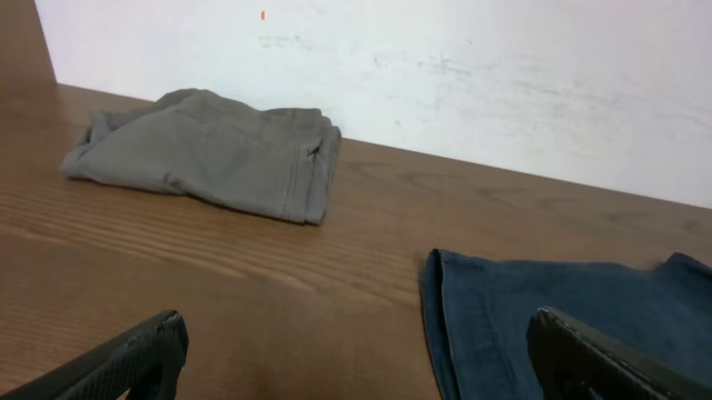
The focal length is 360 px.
<question>If you want to line up with the cloth at (204, 148), is it a left or a right move?</question>
<answer>left</answer>
<question>Project the fingertip-to-cloth at (204, 148) vector onto the approach axis: how long is it? Use centimeters.</question>
<answer>roughly 33.8 centimeters</answer>
